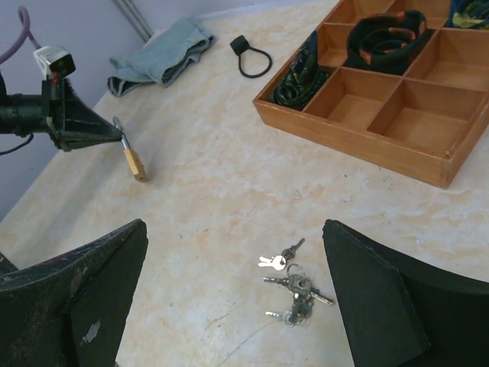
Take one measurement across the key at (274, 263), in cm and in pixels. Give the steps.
True size ≈ 3.0 cm
Edges: (259, 263), (285, 263)
Size in pixels = 285 − 259 = 26 px
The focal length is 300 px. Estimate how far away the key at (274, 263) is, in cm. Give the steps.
Distance = focal length × true size / size in pixels = 300 × 3.0 / 26 = 34.6 cm
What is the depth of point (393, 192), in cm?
31.8
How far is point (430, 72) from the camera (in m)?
0.37
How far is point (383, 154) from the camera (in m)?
0.32
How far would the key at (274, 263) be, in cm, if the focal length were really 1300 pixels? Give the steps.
Distance = focal length × true size / size in pixels = 1300 × 3.0 / 26 = 150.0 cm
